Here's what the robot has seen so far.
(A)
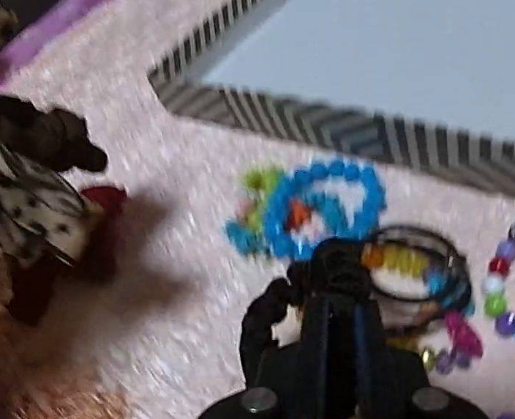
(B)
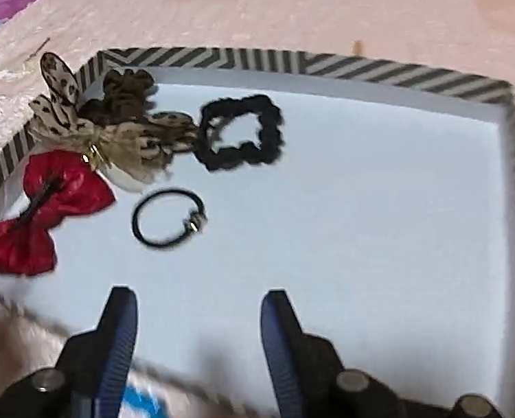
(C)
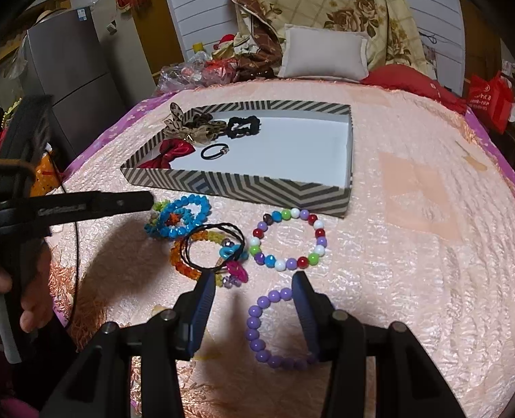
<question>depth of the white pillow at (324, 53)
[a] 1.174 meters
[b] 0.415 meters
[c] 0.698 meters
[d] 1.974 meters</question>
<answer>c</answer>
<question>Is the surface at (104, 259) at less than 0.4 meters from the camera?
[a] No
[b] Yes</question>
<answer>b</answer>
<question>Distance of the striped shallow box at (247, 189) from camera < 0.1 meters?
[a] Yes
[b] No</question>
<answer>b</answer>
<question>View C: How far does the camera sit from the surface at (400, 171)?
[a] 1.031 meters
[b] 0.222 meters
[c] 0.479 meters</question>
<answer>b</answer>
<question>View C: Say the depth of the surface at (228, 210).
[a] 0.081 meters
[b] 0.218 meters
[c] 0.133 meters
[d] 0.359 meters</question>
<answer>b</answer>
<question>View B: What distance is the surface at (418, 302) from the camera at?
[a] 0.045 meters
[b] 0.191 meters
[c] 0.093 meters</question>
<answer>b</answer>
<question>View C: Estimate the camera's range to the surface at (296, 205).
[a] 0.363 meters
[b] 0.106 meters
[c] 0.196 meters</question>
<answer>c</answer>
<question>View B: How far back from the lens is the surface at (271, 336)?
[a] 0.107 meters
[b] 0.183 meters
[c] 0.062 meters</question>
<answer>a</answer>
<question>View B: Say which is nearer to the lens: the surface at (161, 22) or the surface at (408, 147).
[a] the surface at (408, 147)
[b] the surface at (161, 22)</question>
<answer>a</answer>
